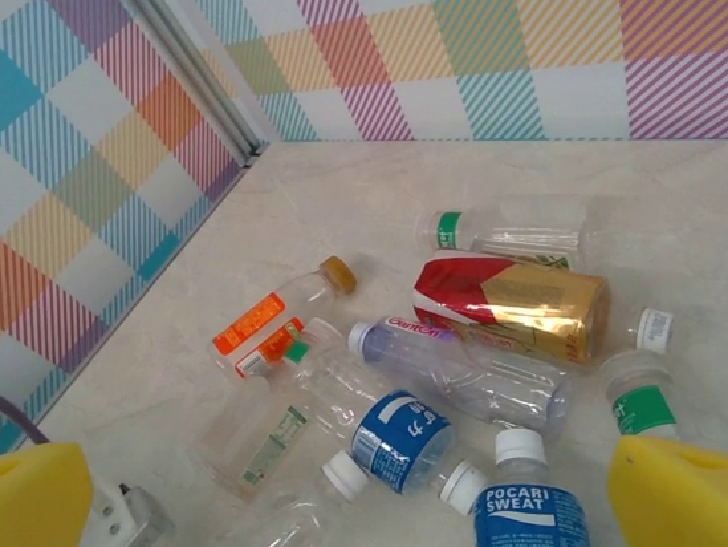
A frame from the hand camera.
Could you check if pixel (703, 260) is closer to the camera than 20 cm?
No.
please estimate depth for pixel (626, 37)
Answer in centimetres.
About 46.6 cm.
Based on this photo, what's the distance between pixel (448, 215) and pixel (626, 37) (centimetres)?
About 21.8 cm.
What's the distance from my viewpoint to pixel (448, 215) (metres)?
About 0.490 m.
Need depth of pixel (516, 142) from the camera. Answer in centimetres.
About 59.3 cm.
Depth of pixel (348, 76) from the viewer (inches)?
About 26.4 in.
